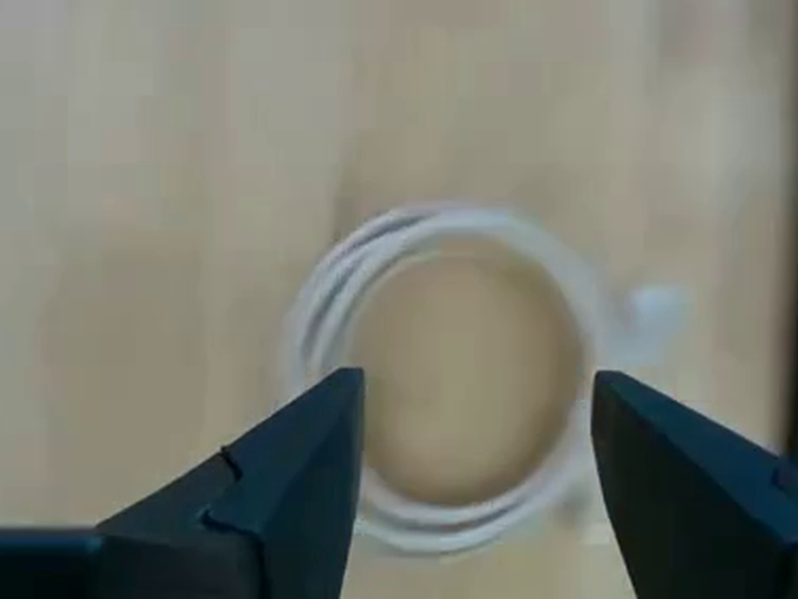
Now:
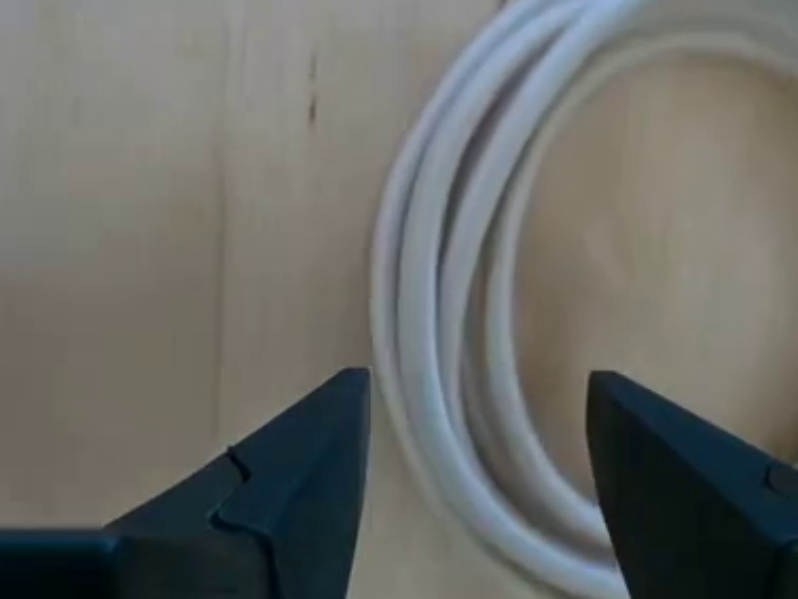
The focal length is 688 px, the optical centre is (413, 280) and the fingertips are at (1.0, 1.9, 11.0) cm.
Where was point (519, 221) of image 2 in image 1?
[351, 342]
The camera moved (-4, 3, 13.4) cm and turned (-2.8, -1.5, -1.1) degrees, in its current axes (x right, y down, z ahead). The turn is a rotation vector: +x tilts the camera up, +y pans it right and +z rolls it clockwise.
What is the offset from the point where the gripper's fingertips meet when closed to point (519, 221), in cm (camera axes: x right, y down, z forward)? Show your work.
In image 1: (351, 342)
Lens distortion: small
Corrected for the turn = (351, 342) rotated by (2.8, 1.5, 1.1) degrees = (368, 307)
Shift in x = 368 - 519 = -151 px
Pixels from centre = 368 - 413 = -45 px
Depth = (focal length × move right - pixels from centre × move ahead) / shift = (688 × (-4) - (-45) × 13.4) / (-151) = (-2752 - (-603)) / (-151) = -2149 / (-151) = 14.2 cm
Right of the camera = (x - centre x) × depth / focal length = (519 - 413) × 14.2 / 688 = 2.2 cm
Down from the camera = (y - centre y) × depth / focal length = (221 - 280) × 14.2 / 688 = -1.2 cm
From the fingertips = (right, down, depth) - fingertips = (2.2, -1.2, 14.2) - (1.0, 1.9, 11.0) = (1.2, -3.1, 3.2) cm
Between the fingers? no
